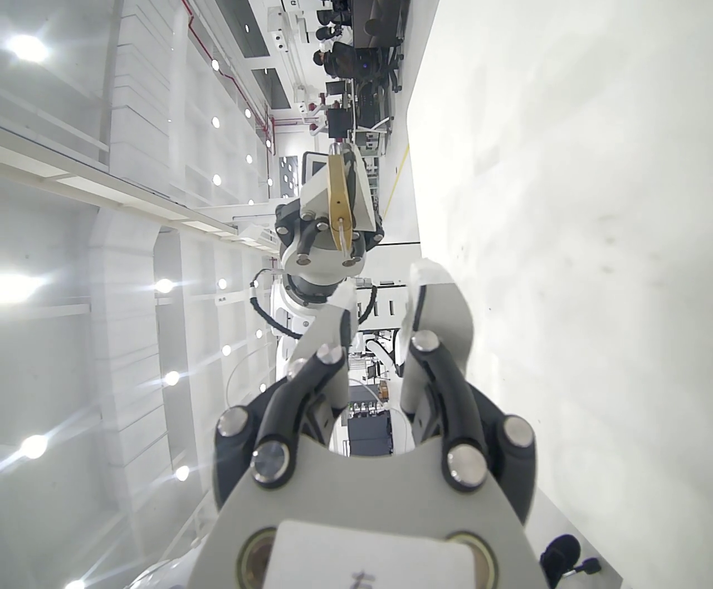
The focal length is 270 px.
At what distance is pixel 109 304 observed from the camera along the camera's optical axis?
2885 mm

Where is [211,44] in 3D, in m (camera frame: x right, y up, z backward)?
(-2.435, 4.030, -4.154)

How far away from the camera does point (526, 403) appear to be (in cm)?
24.5

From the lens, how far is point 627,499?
14.0 centimetres

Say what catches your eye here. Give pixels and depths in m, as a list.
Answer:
- lock (338, 192): 0.145 m

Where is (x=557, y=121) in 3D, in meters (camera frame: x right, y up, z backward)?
(0.135, 0.110, -0.171)

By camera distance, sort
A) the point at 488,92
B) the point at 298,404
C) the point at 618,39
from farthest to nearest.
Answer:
the point at 488,92 → the point at 618,39 → the point at 298,404

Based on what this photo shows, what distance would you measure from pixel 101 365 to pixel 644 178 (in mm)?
4173

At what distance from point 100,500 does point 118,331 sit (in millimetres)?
1872

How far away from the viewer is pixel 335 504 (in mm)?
53

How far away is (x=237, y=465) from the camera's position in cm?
6.3

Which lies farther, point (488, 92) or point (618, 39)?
point (488, 92)

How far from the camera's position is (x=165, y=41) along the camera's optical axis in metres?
3.263

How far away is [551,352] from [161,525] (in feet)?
17.222

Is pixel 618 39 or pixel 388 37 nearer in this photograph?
pixel 618 39

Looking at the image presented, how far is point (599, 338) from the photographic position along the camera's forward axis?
15.7 cm

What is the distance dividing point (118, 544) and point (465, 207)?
4854mm

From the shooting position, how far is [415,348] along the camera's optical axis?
0.276 ft
